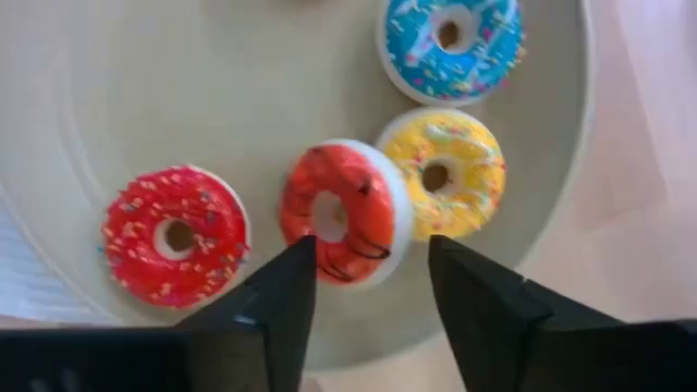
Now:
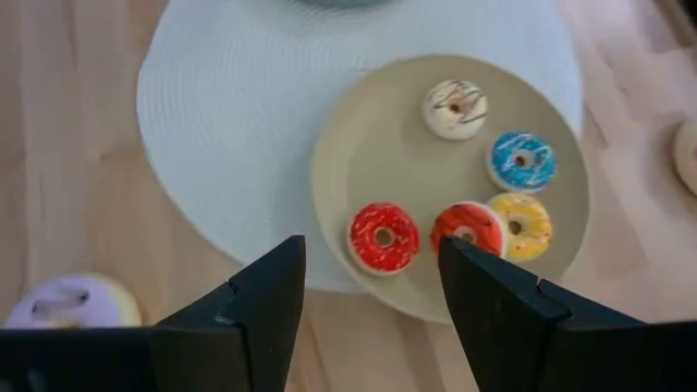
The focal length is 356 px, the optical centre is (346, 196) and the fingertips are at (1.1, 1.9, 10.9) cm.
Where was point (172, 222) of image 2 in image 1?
out of view
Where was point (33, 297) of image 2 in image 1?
out of view
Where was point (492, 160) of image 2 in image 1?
[387, 43]
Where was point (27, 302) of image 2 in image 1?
out of view
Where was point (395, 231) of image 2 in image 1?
[197, 223]
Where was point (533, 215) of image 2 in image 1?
[467, 156]
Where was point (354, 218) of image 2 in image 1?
[108, 215]
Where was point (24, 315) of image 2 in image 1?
out of view
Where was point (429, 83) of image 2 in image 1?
out of view
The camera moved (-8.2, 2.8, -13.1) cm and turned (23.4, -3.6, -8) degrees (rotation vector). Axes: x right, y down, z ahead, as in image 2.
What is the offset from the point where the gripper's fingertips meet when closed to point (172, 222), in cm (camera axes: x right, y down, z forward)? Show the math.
Same point in image 1: out of view, so can't triangulate
Estimated depth ≈ 26.4 cm
Right of the camera = (x - centre x) * depth / focal length = (172 - 346) * 26.4 / 356 = -12.9 cm
Down from the camera = (y - centre y) * depth / focal length = (222 - 196) * 26.4 / 356 = 1.9 cm
Offset = (right, down, depth) - fingertips = (-12.9, 1.9, 26.4) - (1.1, 1.9, 10.9) = (-14.0, 0.0, 15.5) cm
Between the fingers? no
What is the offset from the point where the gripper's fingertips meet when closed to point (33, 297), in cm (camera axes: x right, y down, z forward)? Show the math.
Same point in image 1: out of view, so can't triangulate
Estimated depth ≈ 22.3 cm
Right of the camera ≈ -19.9 cm
Down from the camera ≈ 6.4 cm
Offset = (right, down, depth) - fingertips = (-19.9, 6.4, 22.3) - (1.1, 1.9, 10.9) = (-21.0, 4.5, 11.4) cm
Between the fingers? no
